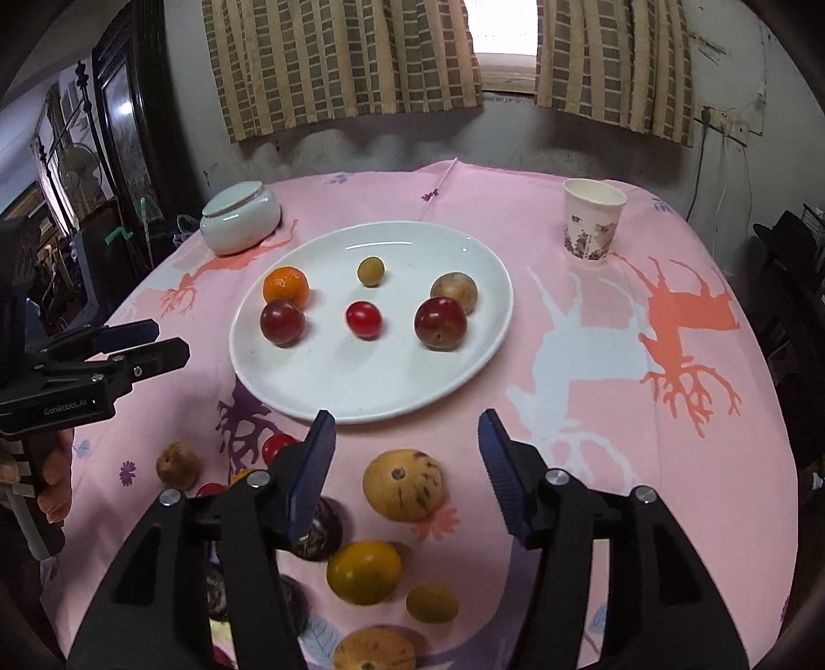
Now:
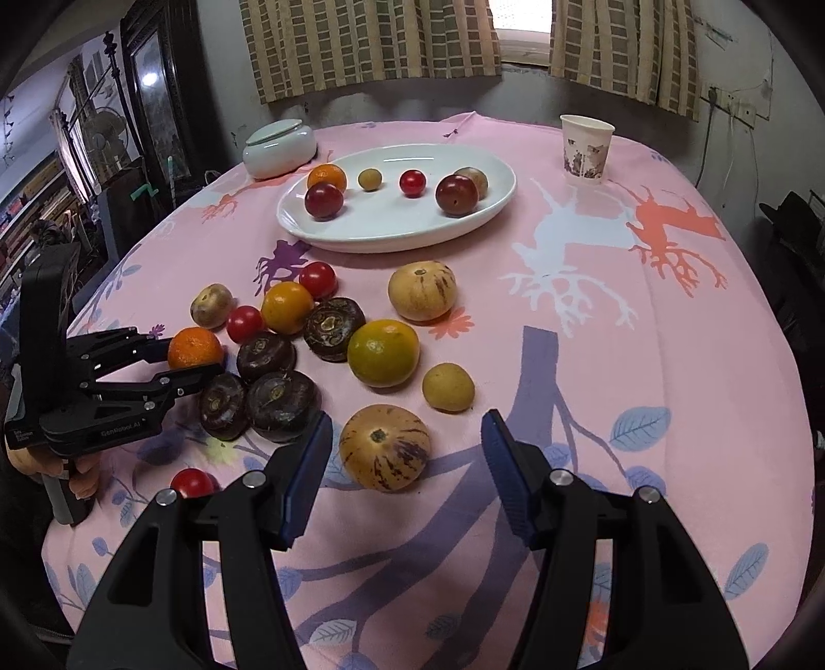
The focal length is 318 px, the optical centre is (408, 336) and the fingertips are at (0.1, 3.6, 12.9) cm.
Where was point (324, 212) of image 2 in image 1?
[284, 337]
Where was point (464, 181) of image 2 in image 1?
[450, 307]
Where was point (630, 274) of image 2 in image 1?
[639, 419]
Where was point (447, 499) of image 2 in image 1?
out of view
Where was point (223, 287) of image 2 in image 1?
[184, 448]
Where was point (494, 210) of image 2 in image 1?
[488, 356]
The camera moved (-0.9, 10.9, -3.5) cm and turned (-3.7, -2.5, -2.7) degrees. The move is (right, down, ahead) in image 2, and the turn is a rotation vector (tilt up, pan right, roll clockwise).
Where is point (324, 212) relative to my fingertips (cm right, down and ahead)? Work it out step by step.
Match in image 1: (284, 337)
Lens distortion: too large to triangulate
Depth ~ 30.1 cm
Right of the camera ~ -8.7 cm
Down from the camera ~ -12.8 cm
Offset = (right, down, depth) - fingertips = (-8.7, -12.8, 30.1) - (0.1, 3.6, 12.9) = (-8.8, -16.4, 17.2) cm
Between the fingers? no
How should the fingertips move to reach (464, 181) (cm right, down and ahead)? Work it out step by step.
Match in image 1: (450, 307)
Lens distortion: too large to triangulate
Depth ~ 26.2 cm
Right of the camera ~ 5.1 cm
Down from the camera ~ -14.1 cm
Offset = (right, down, depth) - fingertips = (5.1, -14.1, 26.2) - (0.1, 3.6, 12.9) = (5.0, -17.7, 13.3) cm
Between the fingers? no
